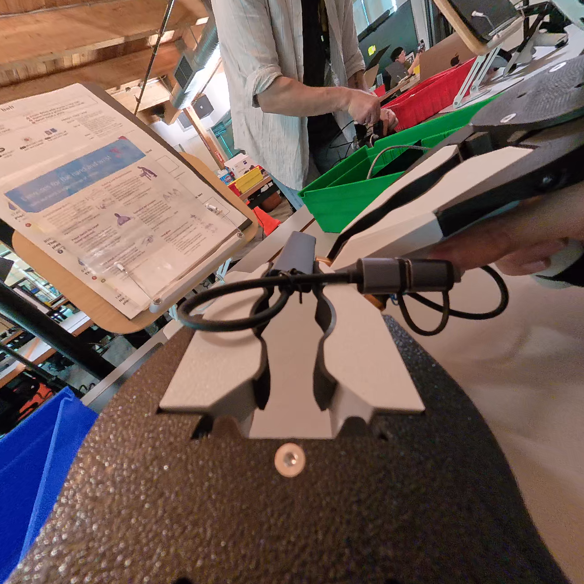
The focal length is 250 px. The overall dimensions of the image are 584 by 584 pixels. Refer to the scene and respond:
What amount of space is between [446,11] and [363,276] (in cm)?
101.7

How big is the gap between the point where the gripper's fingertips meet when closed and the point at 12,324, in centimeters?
275.1

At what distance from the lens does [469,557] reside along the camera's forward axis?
3.9 centimetres

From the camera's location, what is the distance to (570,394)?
0.147 m

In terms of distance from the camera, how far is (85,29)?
125.24 inches

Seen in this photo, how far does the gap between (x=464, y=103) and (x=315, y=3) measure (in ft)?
1.975

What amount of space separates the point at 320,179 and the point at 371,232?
0.455 m

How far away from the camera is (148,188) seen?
45.3 centimetres

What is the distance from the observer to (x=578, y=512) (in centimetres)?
11.5

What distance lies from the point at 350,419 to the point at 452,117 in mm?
524

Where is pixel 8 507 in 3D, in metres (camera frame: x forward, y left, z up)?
(0.267, 0.310, -0.235)

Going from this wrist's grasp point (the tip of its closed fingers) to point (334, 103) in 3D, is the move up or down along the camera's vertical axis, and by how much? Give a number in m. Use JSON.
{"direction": "up", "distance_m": 0.618}

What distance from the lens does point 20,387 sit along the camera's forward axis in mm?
1517

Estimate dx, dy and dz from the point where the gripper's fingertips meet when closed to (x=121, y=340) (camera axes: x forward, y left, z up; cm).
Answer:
(294.6, 215.6, -63.2)

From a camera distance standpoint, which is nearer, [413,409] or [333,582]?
[333,582]

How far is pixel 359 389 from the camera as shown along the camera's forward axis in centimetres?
6.8

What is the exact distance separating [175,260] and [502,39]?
108.6 cm

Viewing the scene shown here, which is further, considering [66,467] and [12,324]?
[12,324]

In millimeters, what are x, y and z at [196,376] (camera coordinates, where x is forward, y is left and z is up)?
(72, 28, -25)

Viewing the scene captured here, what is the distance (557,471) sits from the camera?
0.417 ft

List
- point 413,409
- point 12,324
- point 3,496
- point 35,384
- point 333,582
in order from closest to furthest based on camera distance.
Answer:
point 333,582 → point 413,409 → point 3,496 → point 35,384 → point 12,324

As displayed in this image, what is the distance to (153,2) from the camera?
11.840 feet

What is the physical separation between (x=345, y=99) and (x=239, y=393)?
1.015 meters

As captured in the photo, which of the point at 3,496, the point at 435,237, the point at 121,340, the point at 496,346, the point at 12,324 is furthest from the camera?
the point at 121,340

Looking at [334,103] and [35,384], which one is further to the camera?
[35,384]

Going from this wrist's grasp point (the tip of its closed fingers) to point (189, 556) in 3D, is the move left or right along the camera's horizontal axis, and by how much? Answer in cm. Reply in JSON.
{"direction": "left", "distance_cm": 1.6}

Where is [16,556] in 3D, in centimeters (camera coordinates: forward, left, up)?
(26.6, 30.0, -28.7)
